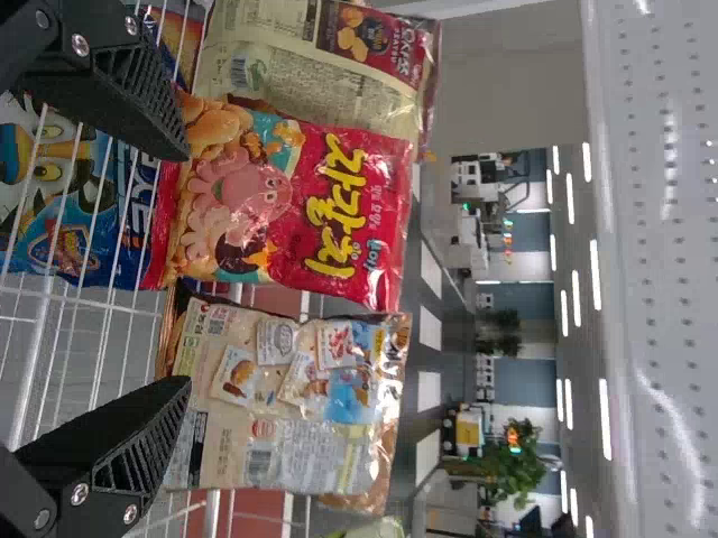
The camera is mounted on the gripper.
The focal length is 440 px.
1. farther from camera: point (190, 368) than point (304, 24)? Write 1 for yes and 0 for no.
0
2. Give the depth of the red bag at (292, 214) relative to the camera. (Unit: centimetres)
~36.9 centimetres
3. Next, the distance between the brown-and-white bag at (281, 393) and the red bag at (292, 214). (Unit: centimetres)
~14.5 centimetres
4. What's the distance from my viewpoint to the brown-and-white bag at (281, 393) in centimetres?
~34.4 centimetres
